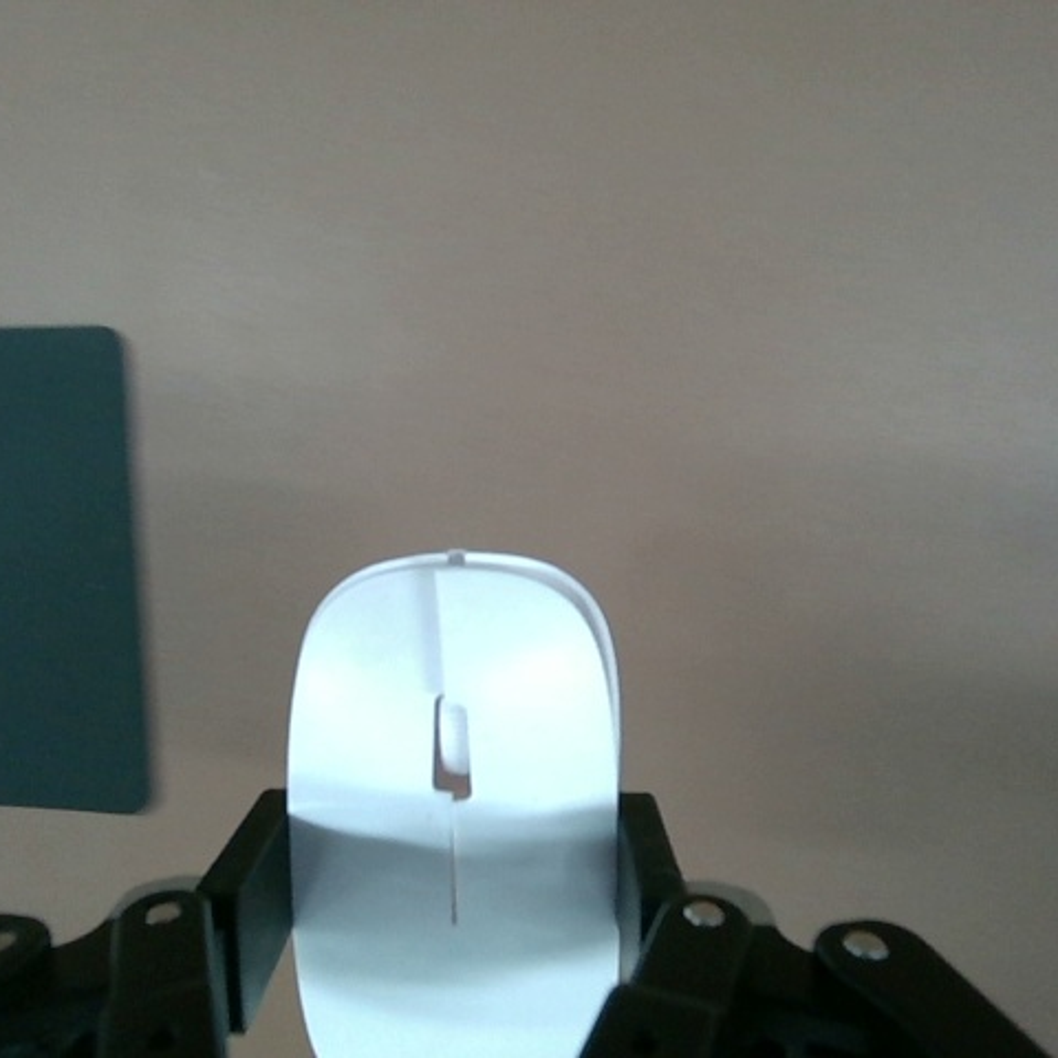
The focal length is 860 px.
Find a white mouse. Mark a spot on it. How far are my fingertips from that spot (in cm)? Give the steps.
Where the fingertips would meet: pixel (455, 861), depth ≈ 16.4 cm
White mouse: pixel (455, 699), depth ≈ 13.9 cm
Forward = object depth - fingertip depth = 13.9 - 16.4 = -2.5 cm
Right of the fingertips ≈ 0.1 cm
Down from the fingertips ≈ -3.6 cm
Total distance = √(forward² + right² + down²) = √((-2.5)² + 0.1² + (-3.6)²) = 4.4 cm
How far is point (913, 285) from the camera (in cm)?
30.6
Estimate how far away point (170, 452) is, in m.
0.344
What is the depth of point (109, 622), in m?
0.357
